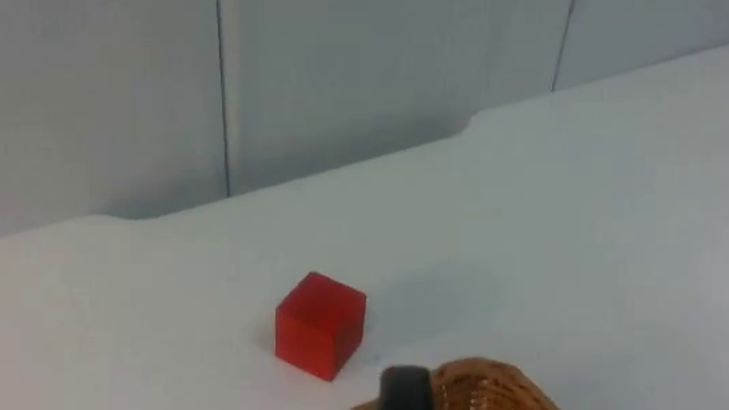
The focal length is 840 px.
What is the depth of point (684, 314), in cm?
68.2
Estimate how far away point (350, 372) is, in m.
0.613
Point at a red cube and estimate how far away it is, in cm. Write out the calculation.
Pixel: (319, 317)
Edges: (298, 366), (339, 283)
Span in pixels = √((339 - 298)² + (366 - 283)²) = 93 px
Physical span ≈ 6.7 cm
Distance = focal length · physical span / span in pixels = 840 · 6.7 / 93 = 60.5 cm
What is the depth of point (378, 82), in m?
0.835
